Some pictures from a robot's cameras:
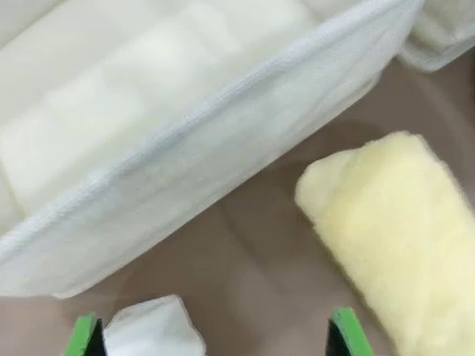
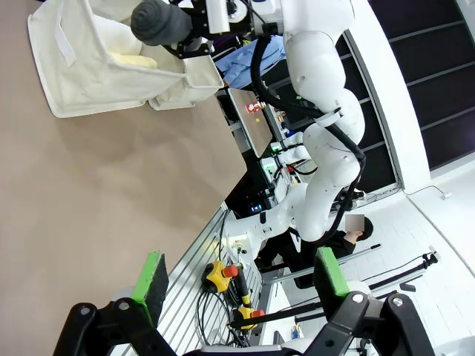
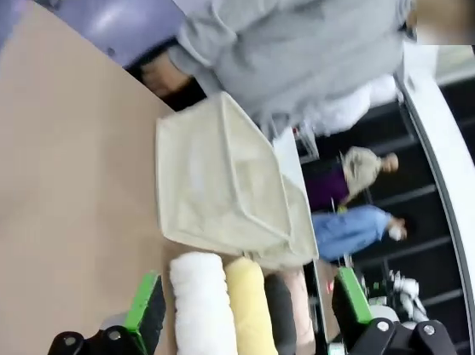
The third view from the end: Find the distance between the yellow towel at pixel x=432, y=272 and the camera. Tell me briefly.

Close to 0.190 meters.

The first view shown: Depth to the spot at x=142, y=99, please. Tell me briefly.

0.274 meters.

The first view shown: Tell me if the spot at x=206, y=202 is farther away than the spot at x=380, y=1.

Yes

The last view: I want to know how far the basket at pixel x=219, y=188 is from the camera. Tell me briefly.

Roughly 0.437 meters from the viewpoint.

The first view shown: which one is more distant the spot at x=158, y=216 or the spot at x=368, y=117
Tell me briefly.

The spot at x=368, y=117 is the farther one.

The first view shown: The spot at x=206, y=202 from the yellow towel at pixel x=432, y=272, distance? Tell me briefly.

Straight line: 0.138 meters.

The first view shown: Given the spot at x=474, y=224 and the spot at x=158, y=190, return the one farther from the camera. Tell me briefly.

The spot at x=474, y=224.

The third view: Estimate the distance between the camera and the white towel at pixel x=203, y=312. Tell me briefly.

Around 0.398 meters.

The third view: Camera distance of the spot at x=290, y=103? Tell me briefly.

Estimated at 0.798 meters.

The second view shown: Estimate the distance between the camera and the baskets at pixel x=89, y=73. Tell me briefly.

0.311 meters.

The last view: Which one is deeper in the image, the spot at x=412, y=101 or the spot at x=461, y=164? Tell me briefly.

The spot at x=412, y=101 is more distant.

